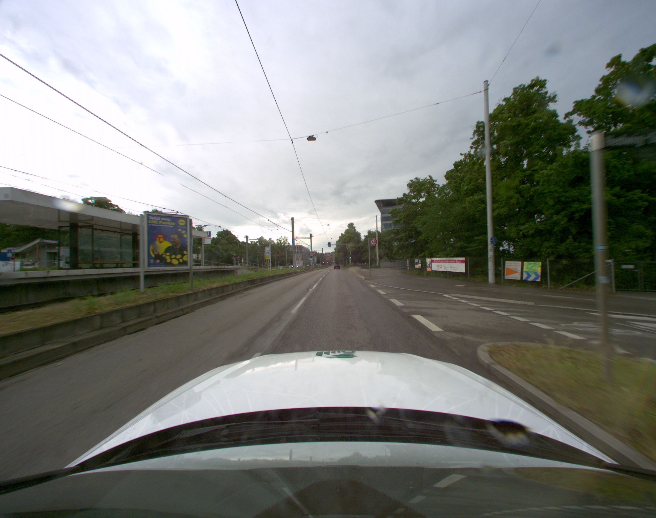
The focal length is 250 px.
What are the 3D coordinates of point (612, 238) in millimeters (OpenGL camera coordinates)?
(13853, 930, -12130)

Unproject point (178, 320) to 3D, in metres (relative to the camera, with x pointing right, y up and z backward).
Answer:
(-4.14, -1.67, -6.58)

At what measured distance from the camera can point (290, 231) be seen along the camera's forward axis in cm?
3304

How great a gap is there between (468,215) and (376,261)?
35.4 metres

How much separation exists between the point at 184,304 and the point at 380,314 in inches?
243

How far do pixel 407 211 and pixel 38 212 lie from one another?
2395 centimetres

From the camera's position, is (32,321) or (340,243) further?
(340,243)

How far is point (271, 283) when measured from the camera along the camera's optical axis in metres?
17.1

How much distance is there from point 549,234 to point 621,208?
2.73 metres

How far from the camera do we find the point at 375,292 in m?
11.6

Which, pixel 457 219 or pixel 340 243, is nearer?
pixel 457 219

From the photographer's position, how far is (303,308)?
772cm

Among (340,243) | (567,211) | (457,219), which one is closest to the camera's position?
(567,211)

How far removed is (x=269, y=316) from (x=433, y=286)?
9.91m

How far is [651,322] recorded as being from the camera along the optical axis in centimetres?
632

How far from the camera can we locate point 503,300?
947 cm

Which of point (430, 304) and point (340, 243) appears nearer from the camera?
point (430, 304)

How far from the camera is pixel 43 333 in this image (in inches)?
163

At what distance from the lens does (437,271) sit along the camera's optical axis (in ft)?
64.1

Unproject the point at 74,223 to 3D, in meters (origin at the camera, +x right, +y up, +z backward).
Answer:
(-12.57, 1.63, -11.95)

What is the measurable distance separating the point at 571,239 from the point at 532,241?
1683 millimetres

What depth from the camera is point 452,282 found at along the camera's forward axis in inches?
605

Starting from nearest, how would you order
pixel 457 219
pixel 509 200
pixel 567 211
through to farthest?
pixel 567 211 → pixel 509 200 → pixel 457 219
